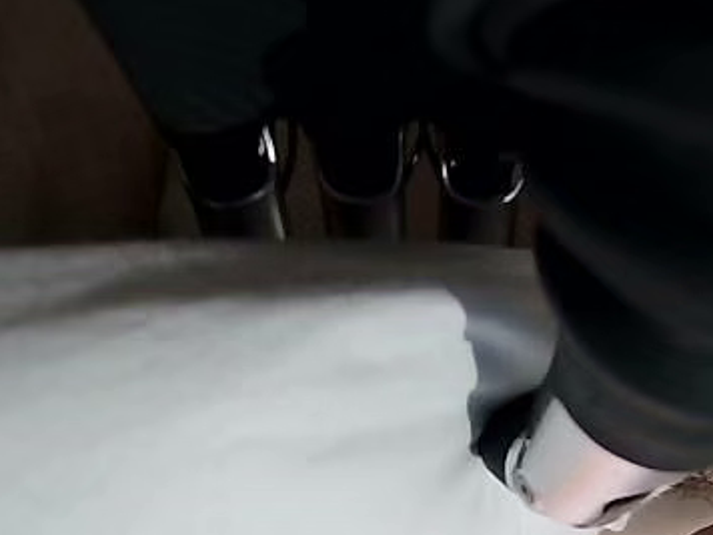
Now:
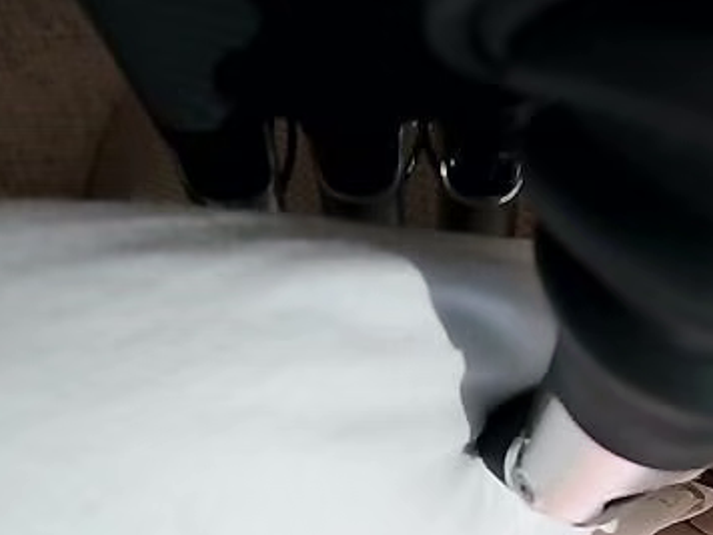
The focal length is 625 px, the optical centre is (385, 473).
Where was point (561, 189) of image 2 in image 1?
on the gripper
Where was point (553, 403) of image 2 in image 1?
on the gripper
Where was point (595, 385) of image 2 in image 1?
on the gripper
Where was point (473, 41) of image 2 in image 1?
on the gripper
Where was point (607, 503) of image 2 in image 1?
on the gripper
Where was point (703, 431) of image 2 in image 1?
on the gripper
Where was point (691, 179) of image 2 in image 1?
on the gripper
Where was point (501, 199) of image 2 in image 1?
on the gripper
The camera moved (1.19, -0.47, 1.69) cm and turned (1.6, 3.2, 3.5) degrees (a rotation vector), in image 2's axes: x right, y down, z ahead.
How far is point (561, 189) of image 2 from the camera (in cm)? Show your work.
Same point in image 1: it moves with the camera, so can't triangulate
Depth ~ 7.2 cm
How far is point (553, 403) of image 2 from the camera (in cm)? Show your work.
Same point in image 1: it moves with the camera, so can't triangulate
Depth ~ 10.6 cm
